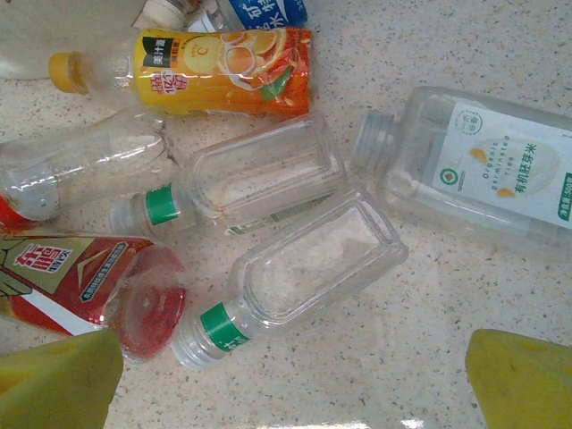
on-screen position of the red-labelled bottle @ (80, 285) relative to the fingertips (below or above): Above.
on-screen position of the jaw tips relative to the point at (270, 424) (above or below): Above.
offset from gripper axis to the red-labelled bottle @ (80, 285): 11.1 cm left / 4.2 cm down.
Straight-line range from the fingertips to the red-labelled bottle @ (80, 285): 14.4 cm.
